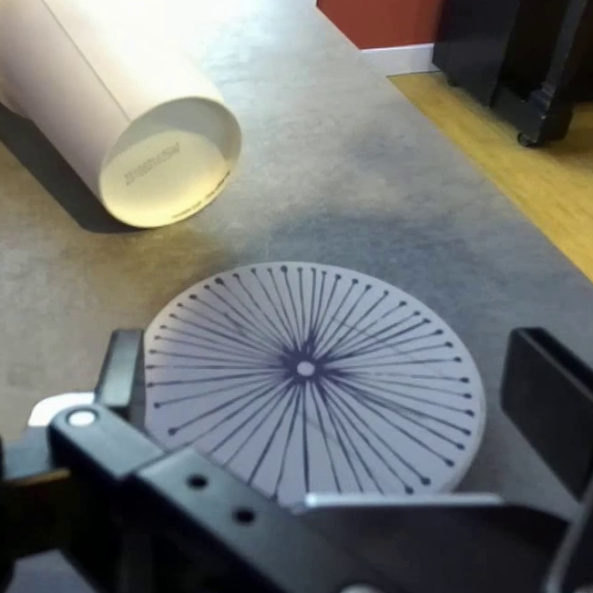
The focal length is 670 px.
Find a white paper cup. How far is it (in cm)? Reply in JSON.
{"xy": [98, 71], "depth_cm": 23.9}
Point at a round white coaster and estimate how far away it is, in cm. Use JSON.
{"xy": [307, 382], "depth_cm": 19.5}
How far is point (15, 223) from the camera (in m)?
0.269
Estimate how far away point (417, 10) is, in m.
2.046
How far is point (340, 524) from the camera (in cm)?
8.8
